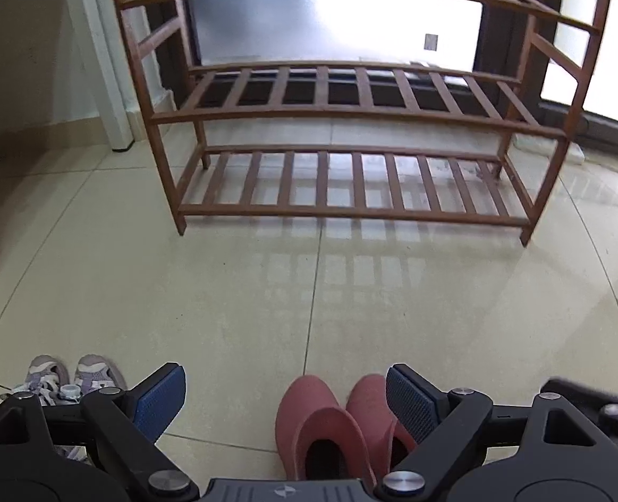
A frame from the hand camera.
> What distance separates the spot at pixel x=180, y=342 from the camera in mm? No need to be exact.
583
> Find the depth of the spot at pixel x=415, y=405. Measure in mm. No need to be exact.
113
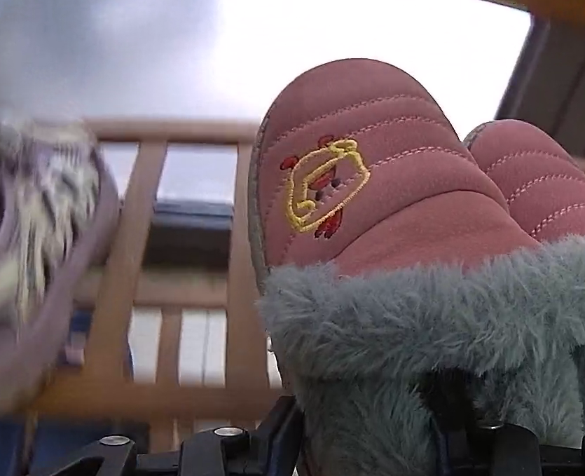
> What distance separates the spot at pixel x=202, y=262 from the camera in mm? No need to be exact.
854
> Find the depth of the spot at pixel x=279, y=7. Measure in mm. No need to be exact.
583
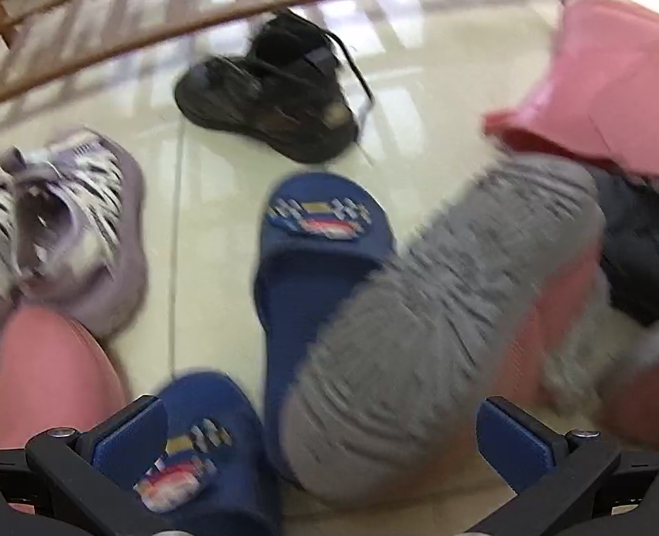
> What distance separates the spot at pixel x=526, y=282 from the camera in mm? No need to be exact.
200
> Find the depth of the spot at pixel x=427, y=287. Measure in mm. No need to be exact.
222
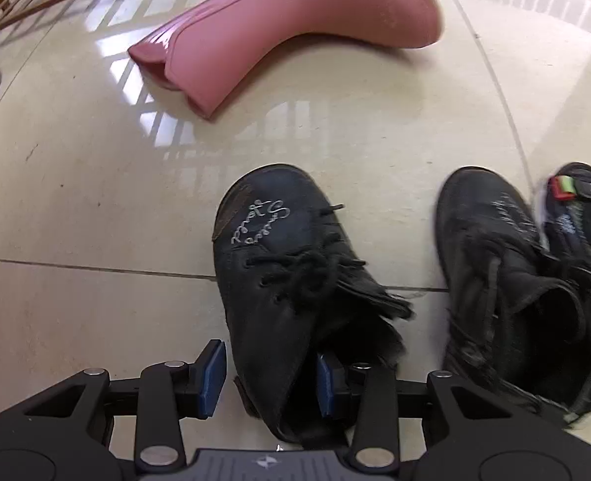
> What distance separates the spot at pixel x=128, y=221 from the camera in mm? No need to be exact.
255
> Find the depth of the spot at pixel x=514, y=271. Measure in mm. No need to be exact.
140
